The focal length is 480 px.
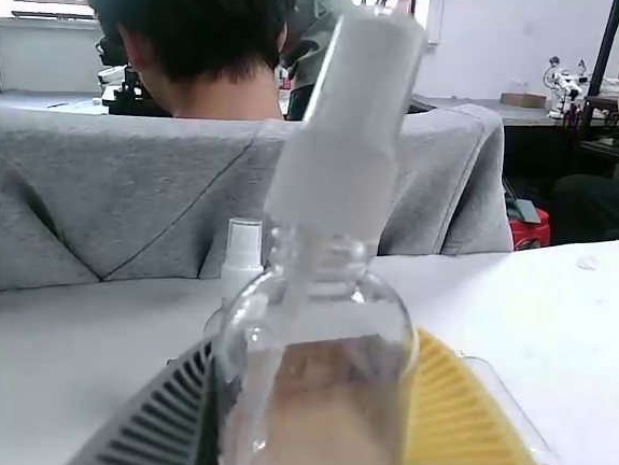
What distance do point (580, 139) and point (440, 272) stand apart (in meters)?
1.65

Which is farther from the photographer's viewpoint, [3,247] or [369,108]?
[3,247]

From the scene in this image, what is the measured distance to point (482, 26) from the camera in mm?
2369

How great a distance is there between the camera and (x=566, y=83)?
1.93 m

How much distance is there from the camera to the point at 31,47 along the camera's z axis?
1.93 metres

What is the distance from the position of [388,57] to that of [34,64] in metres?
2.24

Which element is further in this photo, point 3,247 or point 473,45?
point 473,45

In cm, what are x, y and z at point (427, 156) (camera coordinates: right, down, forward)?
(11.4, -7.3, 47.1)

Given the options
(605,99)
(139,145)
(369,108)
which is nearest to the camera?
(369,108)

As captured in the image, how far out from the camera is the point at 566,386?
37.3 cm

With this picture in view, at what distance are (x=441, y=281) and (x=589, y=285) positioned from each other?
15.4 centimetres

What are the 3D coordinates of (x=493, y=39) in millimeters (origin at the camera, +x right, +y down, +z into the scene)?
(892, -937, 2395)

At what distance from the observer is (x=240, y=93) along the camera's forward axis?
0.50 m

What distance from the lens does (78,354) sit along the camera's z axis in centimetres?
39.4

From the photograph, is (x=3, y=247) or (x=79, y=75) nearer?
(x=3, y=247)

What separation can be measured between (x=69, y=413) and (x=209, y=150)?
0.22 meters

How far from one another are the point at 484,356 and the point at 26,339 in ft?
1.27

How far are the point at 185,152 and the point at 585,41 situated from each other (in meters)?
2.64

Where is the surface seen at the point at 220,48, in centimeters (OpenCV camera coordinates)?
(-8.7, -17.8, 47.3)

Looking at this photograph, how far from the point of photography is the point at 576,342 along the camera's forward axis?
427 mm

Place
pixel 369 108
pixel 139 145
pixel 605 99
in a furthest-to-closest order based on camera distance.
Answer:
pixel 605 99 > pixel 139 145 > pixel 369 108

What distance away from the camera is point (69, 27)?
1.95 m

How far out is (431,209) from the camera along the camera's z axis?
0.53 metres
